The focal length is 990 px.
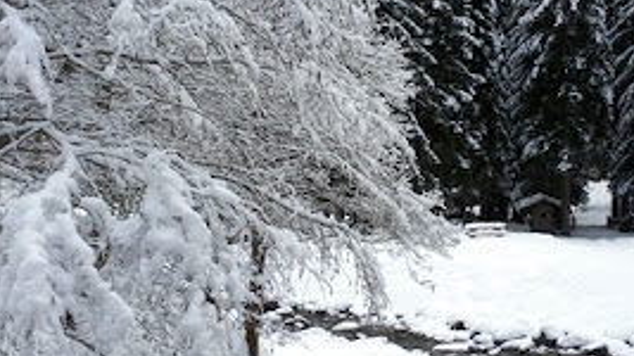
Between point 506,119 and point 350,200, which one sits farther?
point 506,119

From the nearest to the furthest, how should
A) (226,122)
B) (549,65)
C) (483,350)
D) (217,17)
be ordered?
(217,17) < (226,122) < (483,350) < (549,65)

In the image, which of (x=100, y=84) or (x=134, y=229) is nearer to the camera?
(x=134, y=229)

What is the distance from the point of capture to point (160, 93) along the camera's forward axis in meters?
6.78

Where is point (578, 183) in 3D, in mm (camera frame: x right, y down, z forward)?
(10787, 242, 40378)

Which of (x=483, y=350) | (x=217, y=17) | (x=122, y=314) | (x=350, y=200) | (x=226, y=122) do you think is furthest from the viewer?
(x=483, y=350)

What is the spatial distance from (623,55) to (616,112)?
3095mm

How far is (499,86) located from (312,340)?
2024 cm

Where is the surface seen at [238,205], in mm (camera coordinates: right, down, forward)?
(-443, 152, 5712)

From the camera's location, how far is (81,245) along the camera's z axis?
185 inches

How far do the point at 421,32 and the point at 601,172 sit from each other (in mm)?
13832

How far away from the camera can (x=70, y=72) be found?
6.68m

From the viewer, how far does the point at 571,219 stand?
137ft

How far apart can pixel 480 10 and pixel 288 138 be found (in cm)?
3385

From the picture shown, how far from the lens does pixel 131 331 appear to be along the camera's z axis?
4.92 meters

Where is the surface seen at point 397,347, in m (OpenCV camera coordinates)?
(1.94, 4.03, 23.76)

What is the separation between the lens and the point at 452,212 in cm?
3976

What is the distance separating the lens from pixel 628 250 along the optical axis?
3121cm

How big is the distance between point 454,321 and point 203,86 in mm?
21020

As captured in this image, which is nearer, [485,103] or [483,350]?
[483,350]

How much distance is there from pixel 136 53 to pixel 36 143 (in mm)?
892

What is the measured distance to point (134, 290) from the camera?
17.2 feet

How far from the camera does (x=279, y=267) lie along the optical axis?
7.28 m
